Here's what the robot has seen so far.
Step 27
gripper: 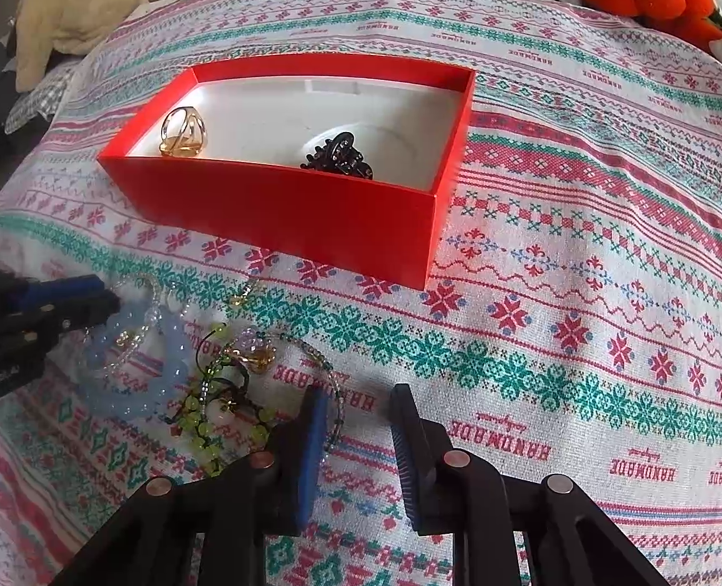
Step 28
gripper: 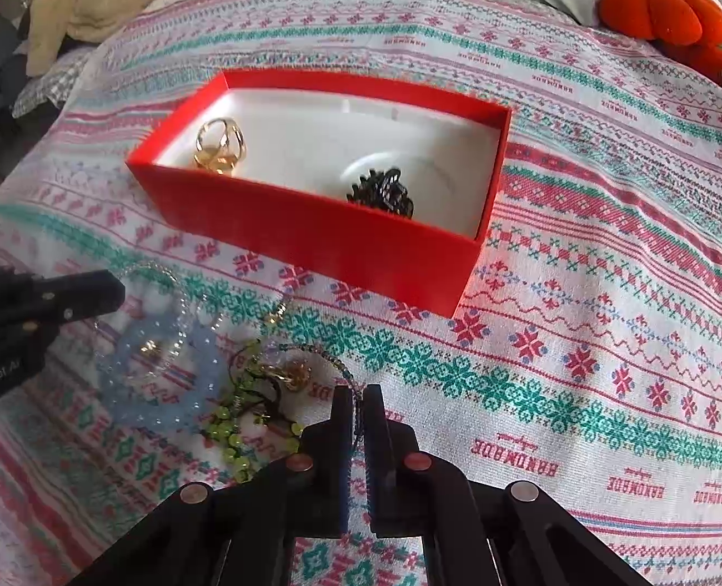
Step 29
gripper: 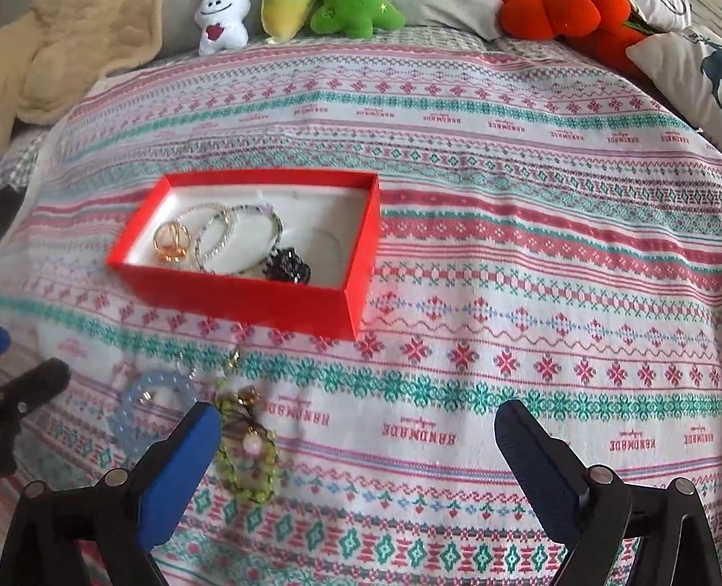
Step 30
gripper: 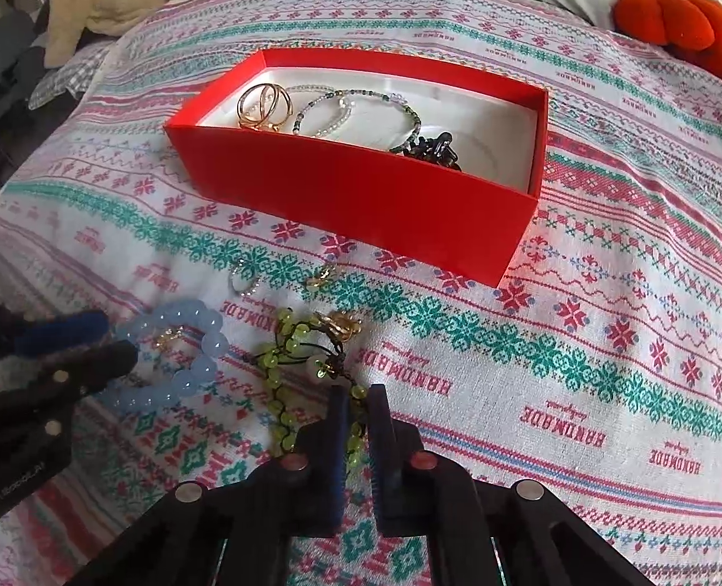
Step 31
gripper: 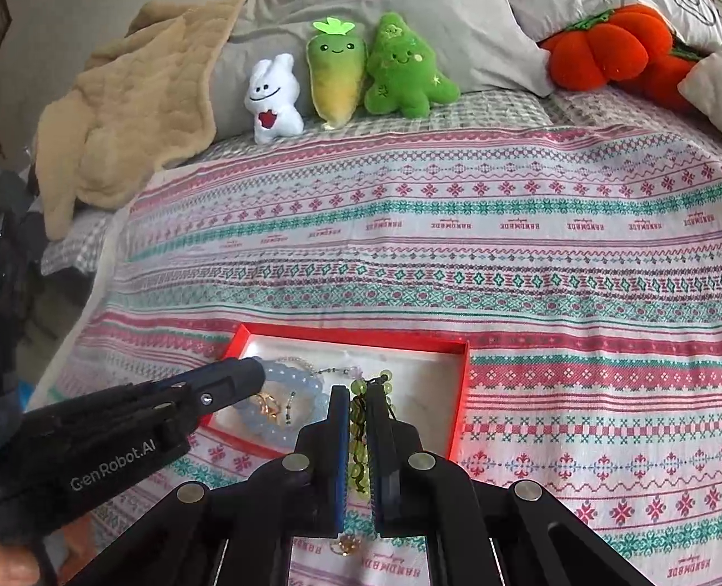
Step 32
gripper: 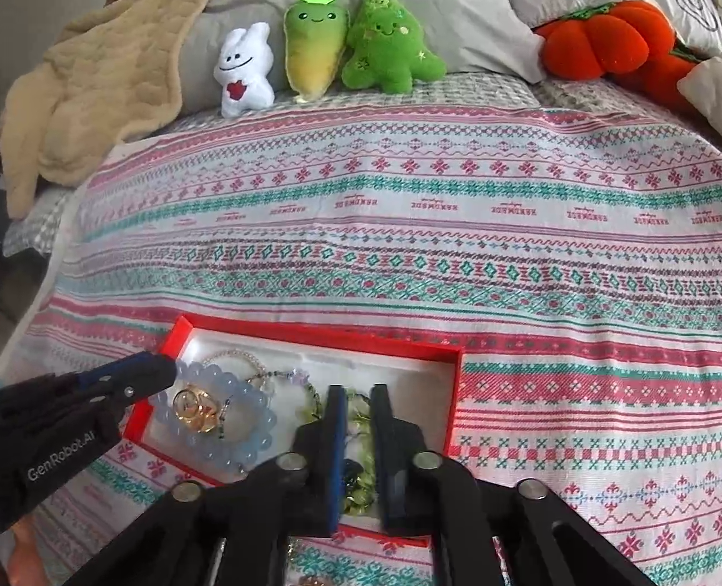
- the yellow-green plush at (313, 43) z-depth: 0.448 meters
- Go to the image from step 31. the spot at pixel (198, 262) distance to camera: 0.412 meters
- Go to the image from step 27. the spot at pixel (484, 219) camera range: 0.154 meters
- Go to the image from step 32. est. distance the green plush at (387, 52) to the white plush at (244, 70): 0.251 meters
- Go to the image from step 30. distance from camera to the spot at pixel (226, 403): 0.127 meters
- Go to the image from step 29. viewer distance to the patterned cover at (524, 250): 0.229 meters
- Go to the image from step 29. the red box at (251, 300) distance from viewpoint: 0.190 meters
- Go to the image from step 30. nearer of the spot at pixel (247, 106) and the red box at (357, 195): The red box at (357, 195)
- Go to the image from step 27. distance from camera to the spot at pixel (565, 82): 0.214 meters
